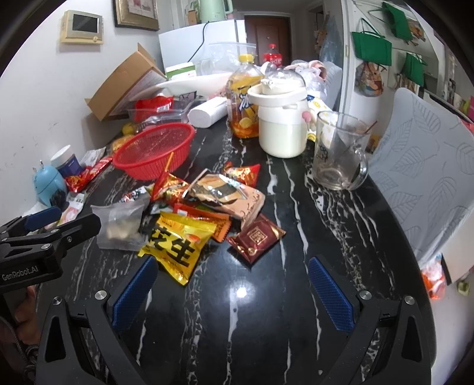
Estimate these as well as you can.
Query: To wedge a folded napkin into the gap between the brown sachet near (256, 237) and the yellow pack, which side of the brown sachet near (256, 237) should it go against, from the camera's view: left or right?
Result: left
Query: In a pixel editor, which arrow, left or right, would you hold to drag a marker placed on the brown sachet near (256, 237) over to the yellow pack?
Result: left
